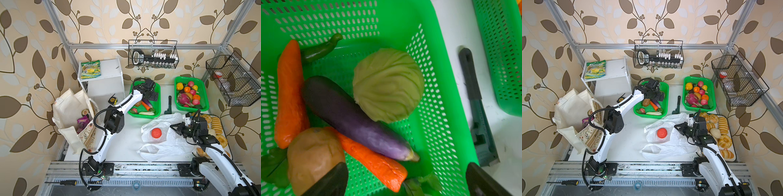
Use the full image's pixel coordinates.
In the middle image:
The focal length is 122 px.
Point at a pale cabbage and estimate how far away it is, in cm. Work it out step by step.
Position in the image: (388, 84)
Endpoints: (364, 58), (412, 112)
Span in the image = sqrt((412 - 364)^2 + (112 - 58)^2) = 72 px
Actual span ≈ 8.8 cm
Distance = focal length * actual span / span in the image = 122 * 8.8 / 72 = 14.9 cm
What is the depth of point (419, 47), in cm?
18.1
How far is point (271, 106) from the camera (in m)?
0.166
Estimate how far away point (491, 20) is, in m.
0.234
